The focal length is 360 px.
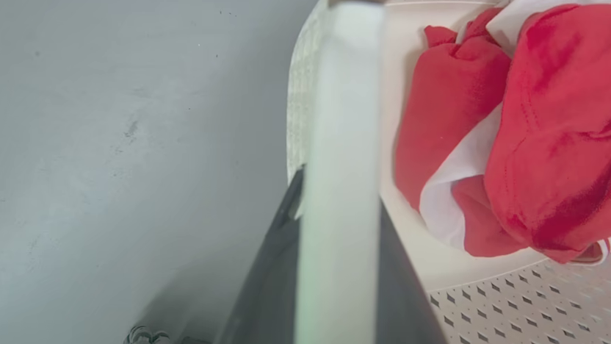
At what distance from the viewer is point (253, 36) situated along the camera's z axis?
412 mm

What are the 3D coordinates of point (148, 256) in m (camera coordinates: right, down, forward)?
(-0.185, 0.100, 0.450)

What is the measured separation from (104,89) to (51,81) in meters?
0.05

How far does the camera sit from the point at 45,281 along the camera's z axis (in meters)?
0.43

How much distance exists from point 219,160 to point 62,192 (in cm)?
16.9

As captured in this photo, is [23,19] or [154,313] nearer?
[23,19]

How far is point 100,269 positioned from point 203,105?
0.737 feet

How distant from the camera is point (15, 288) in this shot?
429 mm

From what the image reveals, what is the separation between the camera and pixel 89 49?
39.1 centimetres

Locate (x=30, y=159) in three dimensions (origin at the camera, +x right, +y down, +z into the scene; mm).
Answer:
(-293, -13, 404)

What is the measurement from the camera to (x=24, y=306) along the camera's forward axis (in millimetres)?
435

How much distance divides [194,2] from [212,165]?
0.603ft

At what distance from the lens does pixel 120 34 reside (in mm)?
393

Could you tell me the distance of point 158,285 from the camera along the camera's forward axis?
46.2 centimetres

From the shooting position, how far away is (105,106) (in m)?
0.40

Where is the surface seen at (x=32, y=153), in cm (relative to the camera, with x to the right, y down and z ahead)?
(-29.0, -2.0, 40.3)

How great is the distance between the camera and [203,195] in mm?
447

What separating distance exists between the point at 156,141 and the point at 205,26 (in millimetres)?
140

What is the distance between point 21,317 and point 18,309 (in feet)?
0.03
